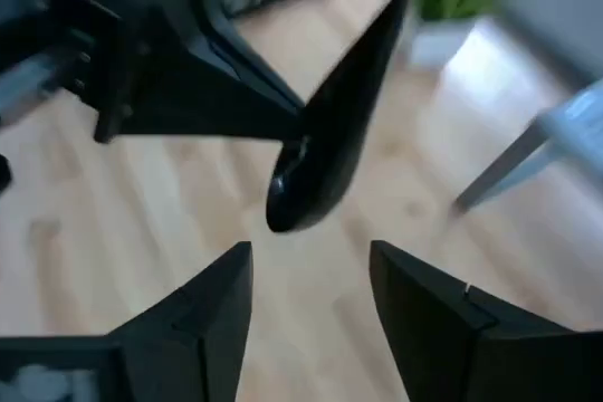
> Is the plate at pixel (334, 116) positioned less than 3 inches from the arm's fingertips? Answer yes or no.
yes
